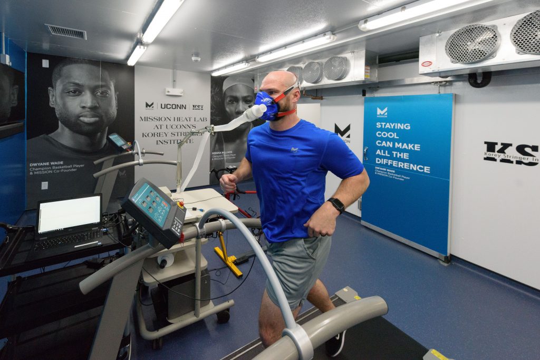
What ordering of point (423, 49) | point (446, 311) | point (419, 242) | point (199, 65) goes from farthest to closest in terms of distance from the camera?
point (199, 65) → point (419, 242) → point (423, 49) → point (446, 311)

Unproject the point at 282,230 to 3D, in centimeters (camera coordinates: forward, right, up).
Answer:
(153, 7, -27)

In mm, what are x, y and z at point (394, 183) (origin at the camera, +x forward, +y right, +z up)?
(3895, 1712, -51)

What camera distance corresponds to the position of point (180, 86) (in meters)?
5.92

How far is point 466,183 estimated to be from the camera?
319 centimetres

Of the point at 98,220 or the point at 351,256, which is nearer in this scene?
the point at 98,220

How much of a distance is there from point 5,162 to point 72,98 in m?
1.72

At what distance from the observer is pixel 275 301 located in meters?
1.43

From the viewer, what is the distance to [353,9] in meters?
2.50

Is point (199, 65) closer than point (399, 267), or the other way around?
point (399, 267)

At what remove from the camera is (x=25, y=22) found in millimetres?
2998

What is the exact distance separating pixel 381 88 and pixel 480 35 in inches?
62.3

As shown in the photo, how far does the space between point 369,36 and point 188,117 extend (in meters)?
4.14

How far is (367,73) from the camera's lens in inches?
152

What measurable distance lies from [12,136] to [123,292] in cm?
422

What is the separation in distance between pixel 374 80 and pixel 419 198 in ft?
5.60

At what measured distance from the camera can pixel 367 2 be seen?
2361 millimetres

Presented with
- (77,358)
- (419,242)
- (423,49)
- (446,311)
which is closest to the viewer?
(77,358)

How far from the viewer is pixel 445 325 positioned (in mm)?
2295

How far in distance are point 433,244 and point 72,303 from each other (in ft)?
11.8

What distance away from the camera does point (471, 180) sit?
3141 mm

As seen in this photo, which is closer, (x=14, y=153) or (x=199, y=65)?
(x=14, y=153)

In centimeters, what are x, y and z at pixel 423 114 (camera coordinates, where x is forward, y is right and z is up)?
(342, 186, 80)
